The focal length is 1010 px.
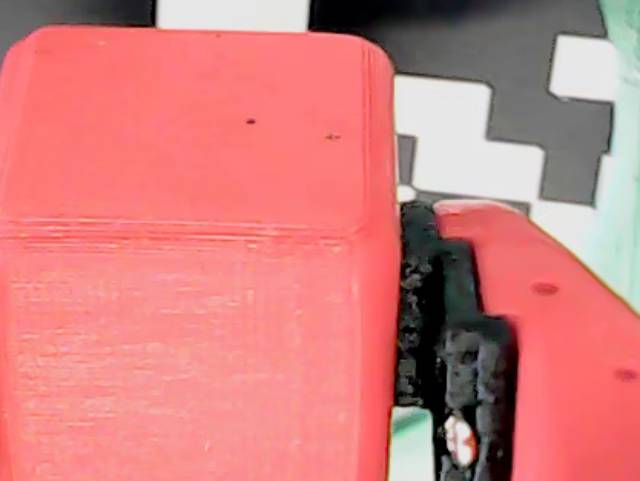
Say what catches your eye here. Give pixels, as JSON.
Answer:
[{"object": "red cube", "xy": [180, 300]}]

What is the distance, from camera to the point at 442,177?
0.562 feet

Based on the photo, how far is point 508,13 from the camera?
6.29 inches

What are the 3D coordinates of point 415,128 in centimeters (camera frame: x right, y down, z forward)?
(1.6, -1.9, 16.9)

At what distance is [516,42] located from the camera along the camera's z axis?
0.16m

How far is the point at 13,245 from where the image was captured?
9.4 cm

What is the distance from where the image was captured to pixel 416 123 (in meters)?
0.17

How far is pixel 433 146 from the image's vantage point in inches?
6.67

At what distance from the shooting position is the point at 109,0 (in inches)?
6.61

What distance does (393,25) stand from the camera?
0.532 ft
